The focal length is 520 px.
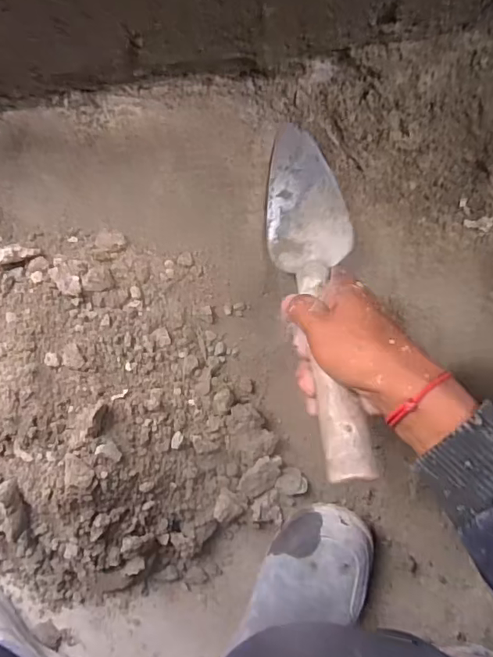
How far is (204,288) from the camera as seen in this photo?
51.7cm

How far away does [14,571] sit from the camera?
0.520m

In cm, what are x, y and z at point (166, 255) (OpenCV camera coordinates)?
(-8.2, -7.1, 50.8)

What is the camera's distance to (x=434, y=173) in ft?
1.682

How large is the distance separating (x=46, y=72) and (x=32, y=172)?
106 millimetres

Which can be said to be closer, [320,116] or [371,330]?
[371,330]

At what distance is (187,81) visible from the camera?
48.7 cm

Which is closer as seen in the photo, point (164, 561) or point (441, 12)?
point (441, 12)

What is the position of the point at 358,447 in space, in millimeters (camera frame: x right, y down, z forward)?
(76, 85, 382)

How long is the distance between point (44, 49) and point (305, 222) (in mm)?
262

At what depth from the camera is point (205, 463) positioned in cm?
50.3

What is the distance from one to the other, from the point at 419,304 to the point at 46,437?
37.3 centimetres

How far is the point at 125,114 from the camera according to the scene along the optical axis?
496mm

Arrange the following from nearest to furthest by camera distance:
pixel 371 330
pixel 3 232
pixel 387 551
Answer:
pixel 371 330, pixel 3 232, pixel 387 551

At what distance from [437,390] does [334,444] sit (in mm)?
80

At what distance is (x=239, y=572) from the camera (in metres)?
0.545

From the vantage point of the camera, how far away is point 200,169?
510 millimetres

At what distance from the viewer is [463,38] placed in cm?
44.9

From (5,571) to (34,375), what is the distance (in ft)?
0.844

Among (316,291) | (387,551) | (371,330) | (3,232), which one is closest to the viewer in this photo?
(371,330)

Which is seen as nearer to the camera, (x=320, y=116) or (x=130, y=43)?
(x=130, y=43)

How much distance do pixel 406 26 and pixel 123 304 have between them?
0.319 m

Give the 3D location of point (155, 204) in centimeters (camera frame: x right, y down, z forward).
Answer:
(-9.2, -12.2, 50.9)
